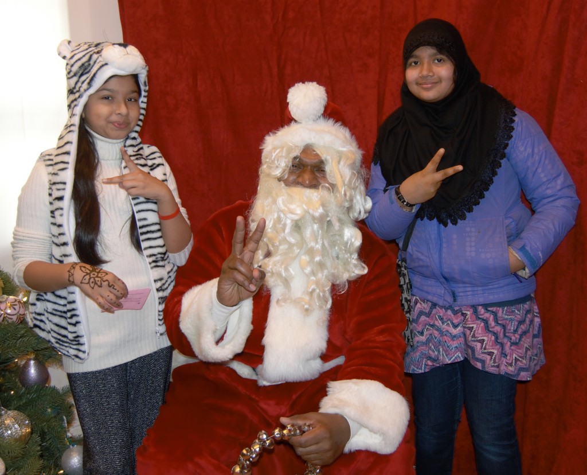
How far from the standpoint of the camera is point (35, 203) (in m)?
1.89

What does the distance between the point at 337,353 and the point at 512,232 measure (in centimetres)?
76

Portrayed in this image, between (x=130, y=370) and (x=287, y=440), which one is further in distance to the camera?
(x=130, y=370)

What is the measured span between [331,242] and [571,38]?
1167 mm

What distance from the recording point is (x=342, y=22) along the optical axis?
2.49 m

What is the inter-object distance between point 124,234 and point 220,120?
0.90 m

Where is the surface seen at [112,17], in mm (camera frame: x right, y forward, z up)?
(-908, 2740, 1100)

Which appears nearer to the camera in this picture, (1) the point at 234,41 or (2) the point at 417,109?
(2) the point at 417,109

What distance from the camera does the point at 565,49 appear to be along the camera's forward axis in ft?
6.73

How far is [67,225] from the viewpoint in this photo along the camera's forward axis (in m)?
1.87

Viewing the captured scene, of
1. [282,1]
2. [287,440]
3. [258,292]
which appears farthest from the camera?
[282,1]

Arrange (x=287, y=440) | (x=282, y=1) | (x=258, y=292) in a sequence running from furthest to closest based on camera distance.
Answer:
(x=282, y=1)
(x=258, y=292)
(x=287, y=440)

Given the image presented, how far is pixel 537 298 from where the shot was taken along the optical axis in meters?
2.32

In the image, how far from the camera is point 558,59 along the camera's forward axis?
213 cm

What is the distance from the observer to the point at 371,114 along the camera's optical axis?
2.51m

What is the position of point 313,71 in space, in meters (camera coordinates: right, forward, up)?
(0.09, 2.56, 0.77)

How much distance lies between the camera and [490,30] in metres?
2.28

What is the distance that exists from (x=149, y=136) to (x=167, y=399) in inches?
51.0

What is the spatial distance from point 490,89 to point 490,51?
0.39m

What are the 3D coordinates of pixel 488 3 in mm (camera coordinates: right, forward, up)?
(801, 2254, 964)

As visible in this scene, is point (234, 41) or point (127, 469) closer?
point (127, 469)

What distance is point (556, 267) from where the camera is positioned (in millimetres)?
2240

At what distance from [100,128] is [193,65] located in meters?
0.81
